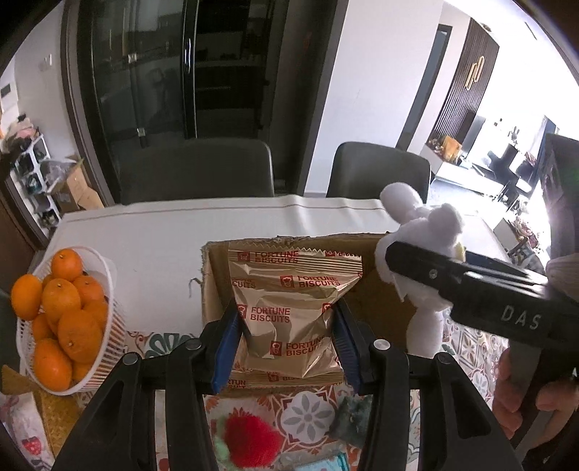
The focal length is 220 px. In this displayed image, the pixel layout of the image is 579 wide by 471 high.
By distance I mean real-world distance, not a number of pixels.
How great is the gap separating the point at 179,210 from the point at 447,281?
48.7 cm

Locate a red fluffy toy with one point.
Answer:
(250,438)

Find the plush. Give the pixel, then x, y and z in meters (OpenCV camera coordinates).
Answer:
(423, 232), at (0.081, -0.008, 0.113)

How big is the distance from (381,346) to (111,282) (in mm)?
333

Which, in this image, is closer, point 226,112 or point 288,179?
point 288,179

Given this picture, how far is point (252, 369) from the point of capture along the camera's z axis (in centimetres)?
9.4

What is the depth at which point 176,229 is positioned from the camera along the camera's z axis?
41.3 centimetres

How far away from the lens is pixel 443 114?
5.911 feet

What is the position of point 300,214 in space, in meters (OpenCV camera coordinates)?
(0.030, -0.069, 0.481)

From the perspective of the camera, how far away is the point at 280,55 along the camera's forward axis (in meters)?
0.965

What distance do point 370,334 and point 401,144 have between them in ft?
11.092

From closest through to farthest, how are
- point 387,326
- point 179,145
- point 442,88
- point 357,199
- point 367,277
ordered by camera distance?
point 387,326 < point 367,277 < point 179,145 < point 357,199 < point 442,88

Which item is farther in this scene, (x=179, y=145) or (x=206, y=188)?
(x=206, y=188)

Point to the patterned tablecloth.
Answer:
[470,348]

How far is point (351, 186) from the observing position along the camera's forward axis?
0.570 m

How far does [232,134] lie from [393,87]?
1.760 metres

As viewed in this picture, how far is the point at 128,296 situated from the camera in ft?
1.011

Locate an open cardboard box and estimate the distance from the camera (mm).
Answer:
(376,294), 305 mm

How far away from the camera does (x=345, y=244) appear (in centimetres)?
26.0

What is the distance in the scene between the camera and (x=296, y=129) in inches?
55.46

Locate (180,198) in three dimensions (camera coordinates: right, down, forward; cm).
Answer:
(-24.6, -11.2, 46.7)
